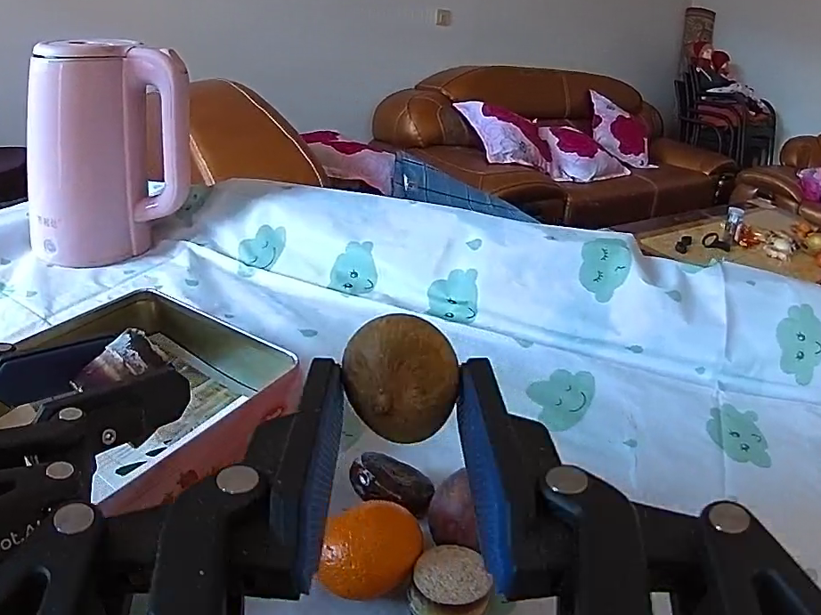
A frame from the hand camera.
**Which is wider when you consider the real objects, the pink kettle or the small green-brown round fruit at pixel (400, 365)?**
the pink kettle

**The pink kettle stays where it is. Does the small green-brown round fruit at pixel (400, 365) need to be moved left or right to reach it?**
left

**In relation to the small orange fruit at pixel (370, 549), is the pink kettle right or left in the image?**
left

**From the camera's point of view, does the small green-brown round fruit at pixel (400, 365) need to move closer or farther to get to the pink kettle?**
farther

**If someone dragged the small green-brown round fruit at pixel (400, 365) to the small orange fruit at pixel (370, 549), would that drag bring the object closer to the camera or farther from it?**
farther

